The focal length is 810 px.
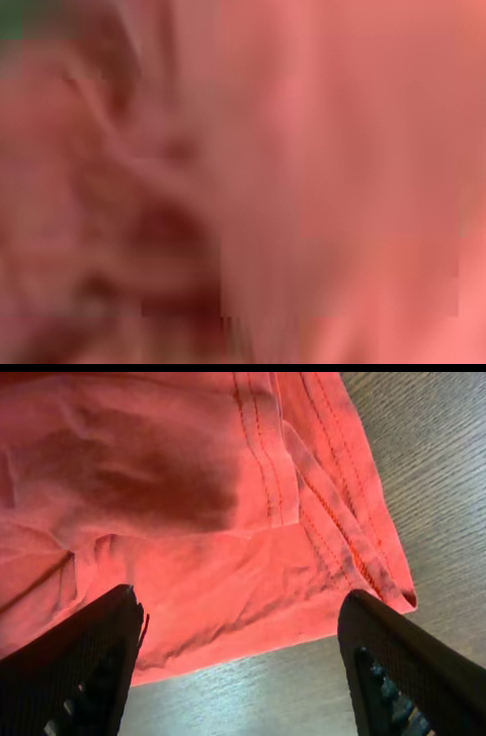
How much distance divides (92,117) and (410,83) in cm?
7.5

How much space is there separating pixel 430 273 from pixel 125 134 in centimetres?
7.8

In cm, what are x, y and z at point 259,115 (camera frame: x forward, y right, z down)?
(17.3, 0.4, -1.4)

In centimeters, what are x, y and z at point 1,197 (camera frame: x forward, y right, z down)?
(19.9, -5.8, 0.4)

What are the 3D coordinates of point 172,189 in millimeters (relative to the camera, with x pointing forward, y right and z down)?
(194, -16, 2)

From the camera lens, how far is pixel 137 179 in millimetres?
196

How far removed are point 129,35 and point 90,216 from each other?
44mm

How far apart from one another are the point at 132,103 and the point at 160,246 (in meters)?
0.04

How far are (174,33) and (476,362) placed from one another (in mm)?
101

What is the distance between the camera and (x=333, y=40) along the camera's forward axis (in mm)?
179

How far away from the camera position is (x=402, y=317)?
17.4 centimetres

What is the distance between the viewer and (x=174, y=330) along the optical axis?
18.9cm

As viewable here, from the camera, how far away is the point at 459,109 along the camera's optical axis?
0.607 ft

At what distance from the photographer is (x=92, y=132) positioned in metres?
0.20

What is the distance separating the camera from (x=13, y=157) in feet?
0.65

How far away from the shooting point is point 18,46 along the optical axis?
20.3 cm

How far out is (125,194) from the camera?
196 millimetres
